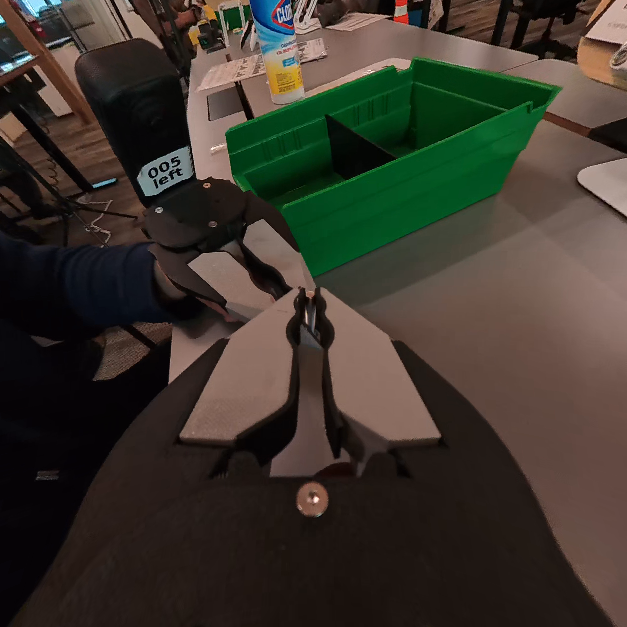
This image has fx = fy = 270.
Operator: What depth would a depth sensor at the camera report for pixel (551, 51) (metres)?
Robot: 2.187 m
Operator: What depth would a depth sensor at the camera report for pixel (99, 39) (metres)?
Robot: 4.384 m
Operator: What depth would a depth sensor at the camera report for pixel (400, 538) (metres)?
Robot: 0.045 m
